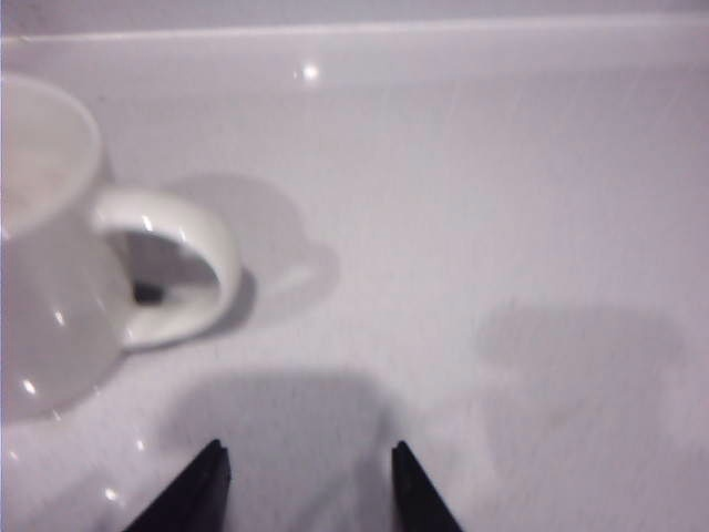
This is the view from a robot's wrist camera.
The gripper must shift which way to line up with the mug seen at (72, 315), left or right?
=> left
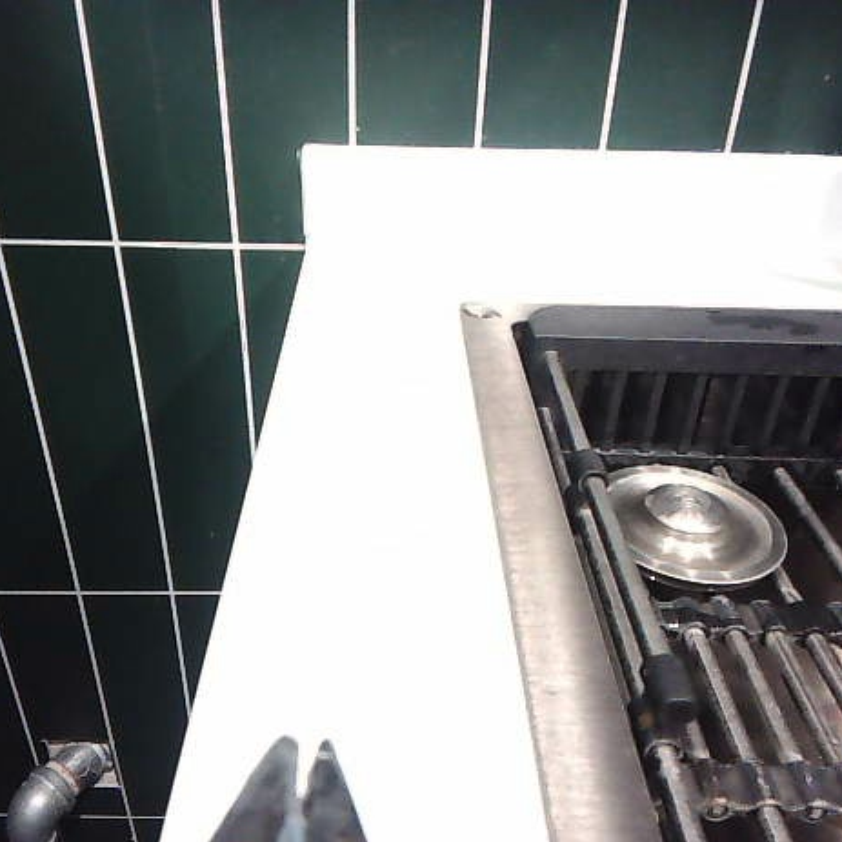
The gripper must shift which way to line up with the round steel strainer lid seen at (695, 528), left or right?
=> right
